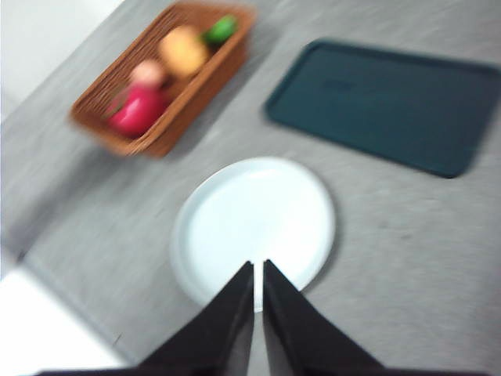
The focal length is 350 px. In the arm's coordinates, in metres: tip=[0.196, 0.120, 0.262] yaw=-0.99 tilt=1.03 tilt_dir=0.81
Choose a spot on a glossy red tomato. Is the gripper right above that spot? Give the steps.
Glossy red tomato: at (135, 110)
Where the gripper would land: (351, 373)
Error right in the image ≈ -0.241 m
Error up in the image ≈ 0.327 m
Image right, in the arm's axes = (cos(yaw), sin(yaw)) = (cos(-0.99), sin(-0.99)) = (0.549, -0.836)
Image up, in the arm's axes = (-sin(yaw), cos(yaw)) = (0.836, 0.549)
Move = error right × image right + error up × image up = -0.241 × (0.549, -0.836) + 0.327 × (0.836, 0.549) = (0.141, 0.381) m
Goal = tip + move = (0.196, 0.120) + (0.141, 0.381) = (0.337, 0.501) m
Length of the move = √(0.141² + 0.381²) = 0.406 m
Lined up (within 0.02 m)? 0.406 ≥ 0.02, so no
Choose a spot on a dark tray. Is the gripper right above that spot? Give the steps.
Dark tray: at (416, 111)
Where the gripper would land: (351, 373)
Error right in the image ≈ 0.114 m
Error up in the image ≈ 0.267 m
Image right, in the arm's axes = (cos(yaw), sin(yaw)) = (cos(-0.99), sin(-0.99)) = (0.549, -0.836)
Image up, in the arm's axes = (-sin(yaw), cos(yaw)) = (0.836, 0.549)
Move = error right × image right + error up × image up = 0.114 × (0.549, -0.836) + 0.267 × (0.836, 0.549) = (0.286, 0.051) m
Goal = tip + move = (0.196, 0.120) + (0.286, 0.051) = (0.482, 0.171) m
Length of the move = √(0.286² + 0.051²) = 0.291 m
Lined up (within 0.02 m)? 0.291 ≥ 0.02, so no
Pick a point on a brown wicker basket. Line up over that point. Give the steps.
Brown wicker basket: at (192, 94)
Where the gripper would land: (351, 373)
Error right in the image ≈ -0.153 m
Error up in the image ≈ 0.329 m
Image right, in the arm's axes = (cos(yaw), sin(yaw)) = (cos(-0.99), sin(-0.99)) = (0.549, -0.836)
Image up, in the arm's axes = (-sin(yaw), cos(yaw)) = (0.836, 0.549)
Move = error right × image right + error up × image up = -0.153 × (0.549, -0.836) + 0.329 × (0.836, 0.549) = (0.191, 0.309) m
Goal = tip + move = (0.196, 0.120) + (0.191, 0.309) = (0.387, 0.429) m
Length of the move = √(0.191² + 0.309²) = 0.363 m
Lined up to begin with (within 0.02 m)? 0.363 ≥ 0.02, so no
